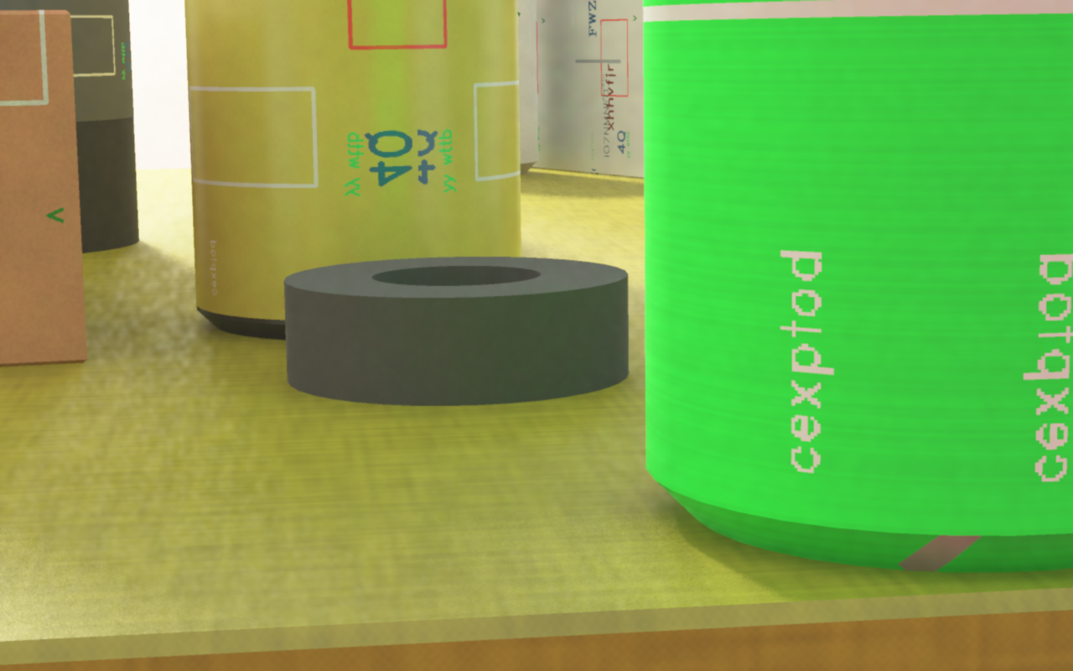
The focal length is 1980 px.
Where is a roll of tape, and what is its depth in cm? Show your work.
Pixel: (457, 330)
Opposite edges: (286, 331), (628, 331)
Size in pixels = 628 - 286 = 342 px
Physical size: about 6.3 cm
Distance = focal length * physical size / size in pixels = 1980 * 6.3 / 342 = 36.5 cm
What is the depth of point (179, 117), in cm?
299.9
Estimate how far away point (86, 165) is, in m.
0.60
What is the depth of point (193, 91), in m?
0.43
